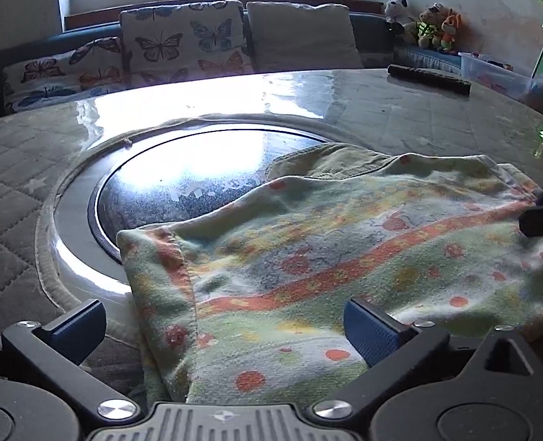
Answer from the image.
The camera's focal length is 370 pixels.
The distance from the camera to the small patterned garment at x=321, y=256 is 19 cm.
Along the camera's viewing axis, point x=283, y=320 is 15 cm out.
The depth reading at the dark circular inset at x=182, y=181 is 29 cm.
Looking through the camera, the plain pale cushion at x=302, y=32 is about 174 cm away.
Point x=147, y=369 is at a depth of 14 cm.
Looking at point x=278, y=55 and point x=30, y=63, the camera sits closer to point x=30, y=63.
